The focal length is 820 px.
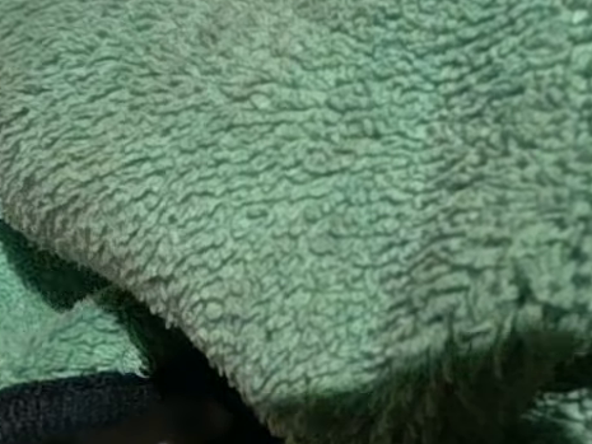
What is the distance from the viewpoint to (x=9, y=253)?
117 mm

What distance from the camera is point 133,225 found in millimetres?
93

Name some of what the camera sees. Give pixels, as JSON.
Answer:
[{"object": "cloth", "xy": [380, 143]}]

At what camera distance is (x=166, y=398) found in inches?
4.43

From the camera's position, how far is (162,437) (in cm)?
12.6

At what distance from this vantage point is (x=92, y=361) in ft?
0.354

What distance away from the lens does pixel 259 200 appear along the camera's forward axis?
89mm

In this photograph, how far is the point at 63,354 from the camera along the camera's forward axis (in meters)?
0.108

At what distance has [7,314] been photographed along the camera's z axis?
11.5 centimetres
